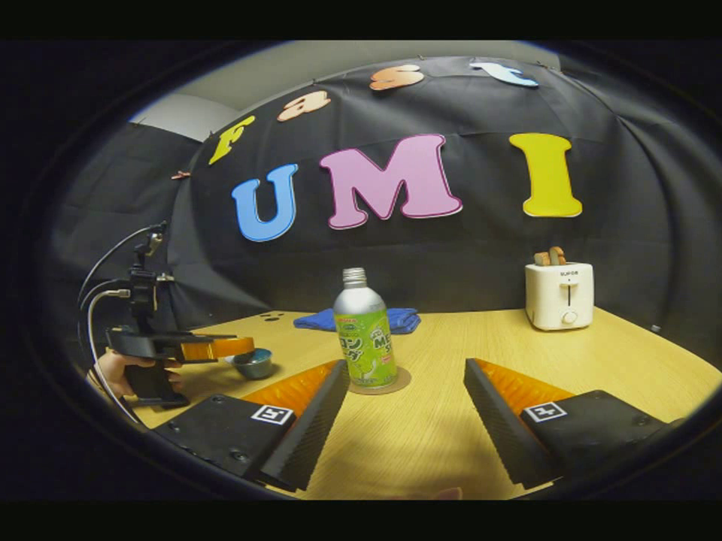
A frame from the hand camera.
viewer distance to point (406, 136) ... 497 mm
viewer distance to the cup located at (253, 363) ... 280 mm
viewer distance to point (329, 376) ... 118 mm
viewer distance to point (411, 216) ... 537 mm
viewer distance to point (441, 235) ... 530 mm
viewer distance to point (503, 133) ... 396 mm
